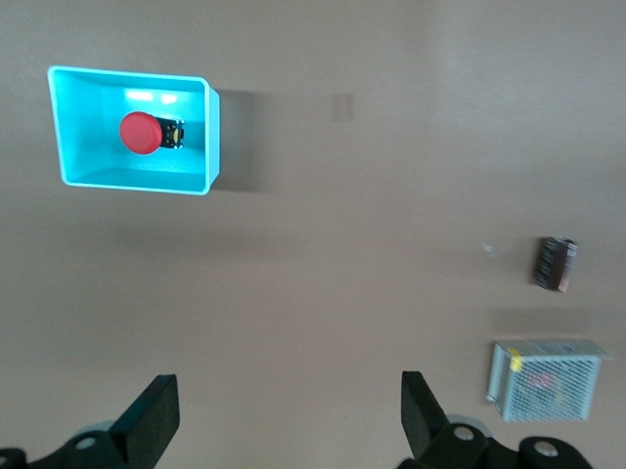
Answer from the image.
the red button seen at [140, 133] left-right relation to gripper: Left
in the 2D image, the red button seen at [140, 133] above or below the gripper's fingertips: Above
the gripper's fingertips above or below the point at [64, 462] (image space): Above
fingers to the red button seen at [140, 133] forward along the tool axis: 19.5 centimeters
